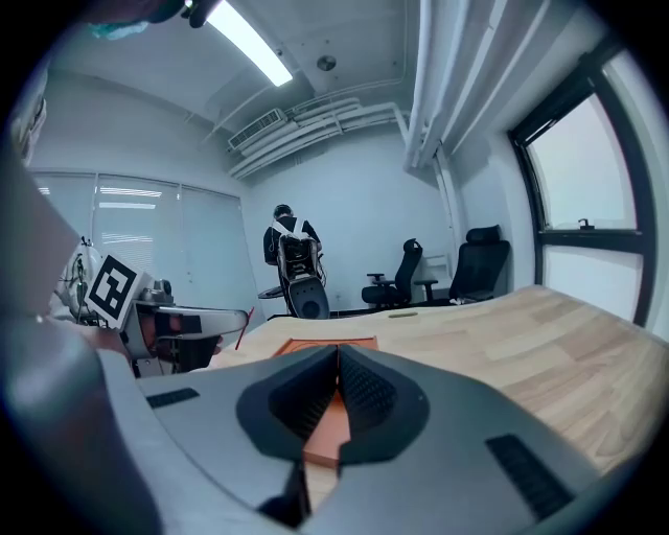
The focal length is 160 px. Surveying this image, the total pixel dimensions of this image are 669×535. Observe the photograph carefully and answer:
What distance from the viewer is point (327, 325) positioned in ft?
2.15

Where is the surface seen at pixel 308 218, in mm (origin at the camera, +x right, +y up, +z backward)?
(-435, 741, -2315)

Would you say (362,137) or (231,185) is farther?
(231,185)

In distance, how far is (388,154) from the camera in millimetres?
1880

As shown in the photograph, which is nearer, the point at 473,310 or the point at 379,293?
the point at 473,310

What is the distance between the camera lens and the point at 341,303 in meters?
2.35

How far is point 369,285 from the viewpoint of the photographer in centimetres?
219.6

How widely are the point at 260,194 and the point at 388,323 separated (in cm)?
290.4

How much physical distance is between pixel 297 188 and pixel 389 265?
1.83 m

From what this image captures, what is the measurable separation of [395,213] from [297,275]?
1504mm

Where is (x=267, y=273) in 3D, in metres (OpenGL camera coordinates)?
(-1.185, -0.094, -2.523)

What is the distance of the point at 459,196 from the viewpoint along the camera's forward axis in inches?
57.90

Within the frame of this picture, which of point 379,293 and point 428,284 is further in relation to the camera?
point 379,293

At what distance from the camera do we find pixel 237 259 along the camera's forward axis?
7.424 feet

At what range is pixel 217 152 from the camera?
1876mm

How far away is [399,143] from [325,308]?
237.7 cm

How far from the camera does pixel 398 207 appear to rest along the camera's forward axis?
194.7 cm
